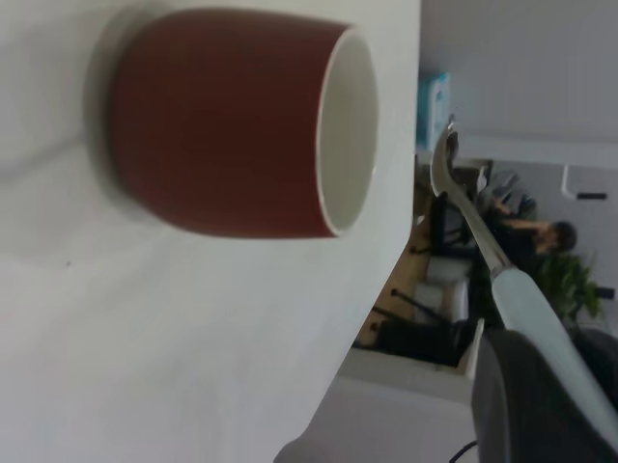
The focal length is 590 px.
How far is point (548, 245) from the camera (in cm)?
332.9
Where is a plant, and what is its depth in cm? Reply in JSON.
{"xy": [570, 281], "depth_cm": 327.2}
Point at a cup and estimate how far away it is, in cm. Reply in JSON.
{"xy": [221, 126], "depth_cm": 19.9}
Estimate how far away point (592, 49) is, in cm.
122.0
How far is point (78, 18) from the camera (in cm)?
20.9
